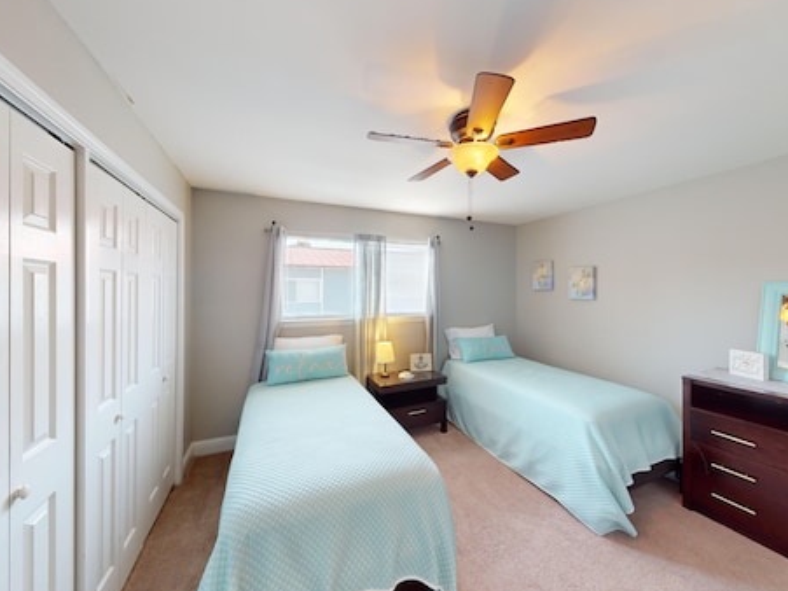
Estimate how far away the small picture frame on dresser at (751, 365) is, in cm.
219.4
